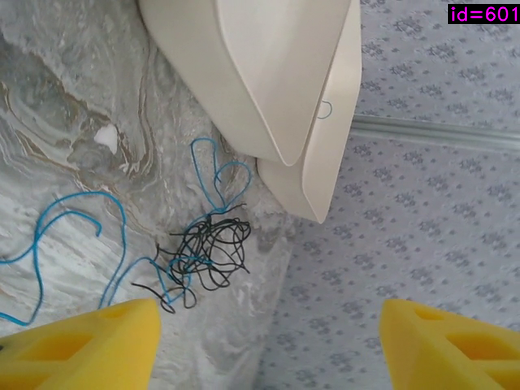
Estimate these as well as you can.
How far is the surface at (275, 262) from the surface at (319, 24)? approx. 44 centimeters
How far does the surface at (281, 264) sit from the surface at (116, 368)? approx. 64 centimeters
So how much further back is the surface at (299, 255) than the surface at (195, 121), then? approx. 50 centimeters
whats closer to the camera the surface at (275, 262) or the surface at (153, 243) the surface at (153, 243)
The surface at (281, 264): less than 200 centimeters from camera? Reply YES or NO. YES
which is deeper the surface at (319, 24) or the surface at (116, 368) the surface at (319, 24)
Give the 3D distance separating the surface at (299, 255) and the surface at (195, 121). approx. 57 centimeters
